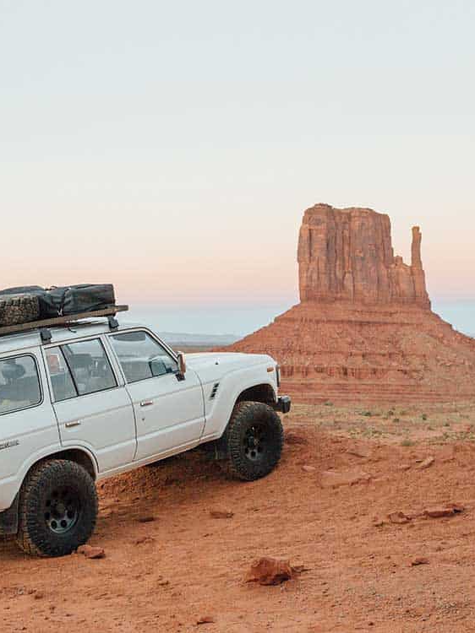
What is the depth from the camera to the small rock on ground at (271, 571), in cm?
584.8
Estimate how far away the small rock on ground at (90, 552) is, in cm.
706.6
